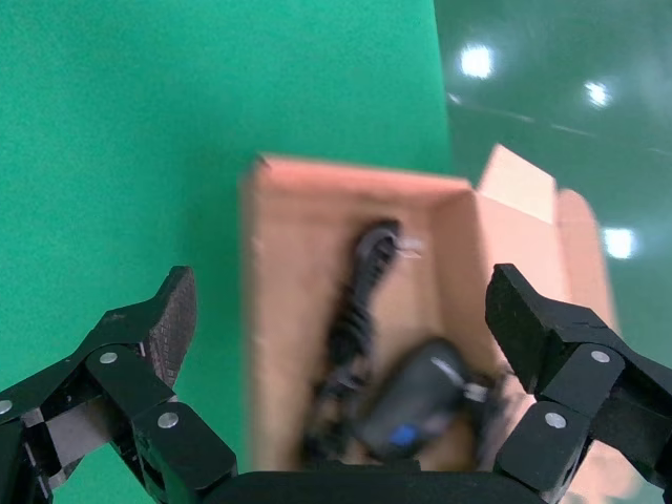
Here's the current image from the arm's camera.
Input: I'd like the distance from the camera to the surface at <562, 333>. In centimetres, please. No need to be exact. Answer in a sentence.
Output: Along the camera's viewing axis, the surface at <562, 333> is 11 cm out.
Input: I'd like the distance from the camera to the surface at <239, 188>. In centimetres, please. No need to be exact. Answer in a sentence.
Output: Along the camera's viewing axis, the surface at <239, 188> is 33 cm out.
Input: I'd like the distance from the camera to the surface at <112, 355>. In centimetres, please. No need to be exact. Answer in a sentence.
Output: Along the camera's viewing axis, the surface at <112, 355> is 10 cm out.
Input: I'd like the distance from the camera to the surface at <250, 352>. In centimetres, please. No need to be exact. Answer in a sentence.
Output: Along the camera's viewing axis, the surface at <250, 352> is 31 cm out.
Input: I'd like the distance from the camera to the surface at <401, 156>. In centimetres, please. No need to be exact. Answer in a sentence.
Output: Along the camera's viewing axis, the surface at <401, 156> is 41 cm out.
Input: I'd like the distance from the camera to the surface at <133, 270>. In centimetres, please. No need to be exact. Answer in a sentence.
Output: Along the camera's viewing axis, the surface at <133, 270> is 28 cm out.
